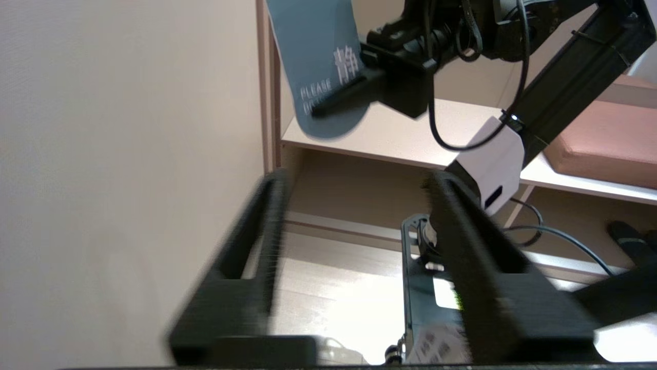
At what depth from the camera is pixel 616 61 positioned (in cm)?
36.7

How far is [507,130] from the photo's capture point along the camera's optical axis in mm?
420

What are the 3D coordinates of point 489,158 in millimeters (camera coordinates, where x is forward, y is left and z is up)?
(429, -207, 44)

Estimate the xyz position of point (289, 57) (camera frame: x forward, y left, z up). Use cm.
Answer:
(28.5, 3.4, 11.5)

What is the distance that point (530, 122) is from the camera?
40.9 cm

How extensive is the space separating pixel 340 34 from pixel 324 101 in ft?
0.199

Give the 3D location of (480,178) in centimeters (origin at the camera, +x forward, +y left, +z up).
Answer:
(43.3, -19.6, 1.8)

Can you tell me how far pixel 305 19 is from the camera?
0.277m

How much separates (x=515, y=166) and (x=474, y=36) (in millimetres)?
177

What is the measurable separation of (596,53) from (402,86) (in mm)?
240

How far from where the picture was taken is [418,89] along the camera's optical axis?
1.045ft

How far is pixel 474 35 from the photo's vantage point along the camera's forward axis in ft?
1.111

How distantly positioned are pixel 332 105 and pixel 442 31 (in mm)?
135

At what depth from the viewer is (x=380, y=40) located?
0.317 m

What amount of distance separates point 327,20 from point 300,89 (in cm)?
6.3

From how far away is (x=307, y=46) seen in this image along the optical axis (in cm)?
28.8

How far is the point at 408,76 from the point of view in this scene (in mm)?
316

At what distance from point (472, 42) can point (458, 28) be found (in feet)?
0.082
